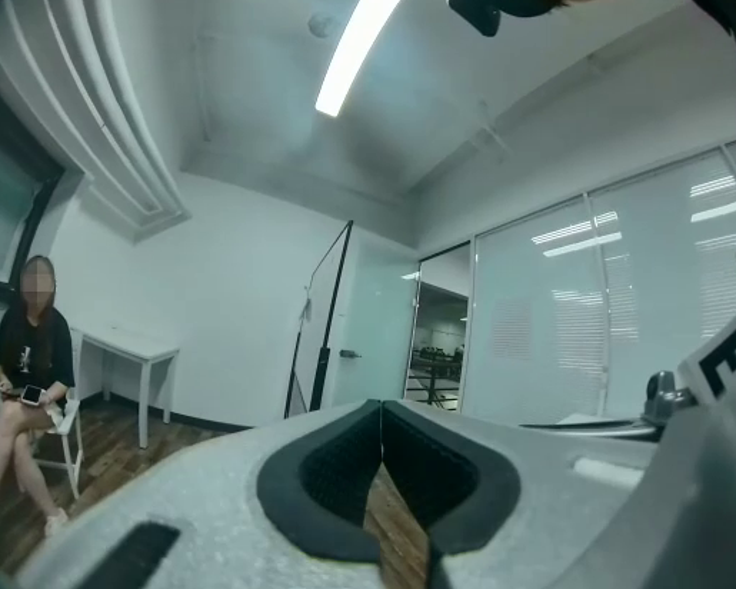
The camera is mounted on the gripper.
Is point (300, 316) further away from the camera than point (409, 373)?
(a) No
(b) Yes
a
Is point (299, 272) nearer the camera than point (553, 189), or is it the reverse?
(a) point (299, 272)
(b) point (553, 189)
b
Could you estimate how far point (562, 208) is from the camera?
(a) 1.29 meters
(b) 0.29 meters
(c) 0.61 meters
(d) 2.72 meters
a
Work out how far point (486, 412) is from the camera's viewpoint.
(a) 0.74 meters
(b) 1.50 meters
b
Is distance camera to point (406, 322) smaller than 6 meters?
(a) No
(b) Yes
b
